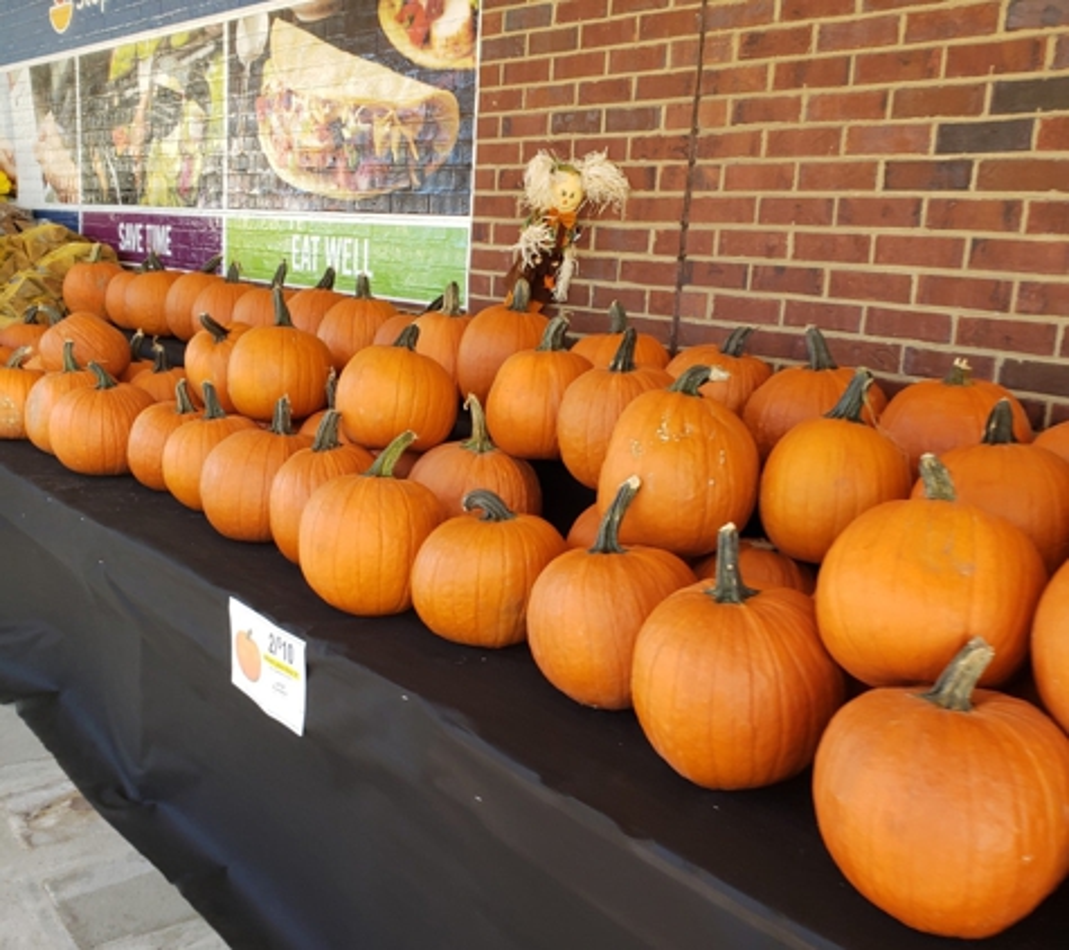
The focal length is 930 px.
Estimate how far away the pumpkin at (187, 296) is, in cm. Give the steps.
Edge pixels: (218, 254), (182, 340)
True span ≈ 39.2 cm
Apparent span = √((218 − 182)² + (340 − 254)²) = 93 px
Distance from the camera = focal length × true span / apparent span = 930 × 39.2 / 93 = 392.0 cm
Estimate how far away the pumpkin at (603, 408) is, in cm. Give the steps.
Edge pixels: (636, 333), (557, 446)
True span ≈ 27.2 cm
Apparent span = √((636 − 557)² + (446 − 333)²) = 138 px
Distance from the camera = focal length × true span / apparent span = 930 × 27.2 / 138 = 183.3 cm
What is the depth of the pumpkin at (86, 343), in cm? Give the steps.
Edge pixels: (39, 340), (130, 348)
True span ≈ 33.8 cm
Apparent span = √((130 − 39)² + (348 − 340)²) = 91 px
Distance from the camera = focal length × true span / apparent span = 930 × 33.8 / 91 = 345.4 cm
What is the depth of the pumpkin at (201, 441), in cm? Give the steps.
Edge pixels: (208, 382), (196, 510)
True span ≈ 33.1 cm
Apparent span = √((208 − 196)² + (510 − 382)²) = 129 px
Distance from the camera = focal length × true span / apparent span = 930 × 33.1 / 129 = 238.6 cm
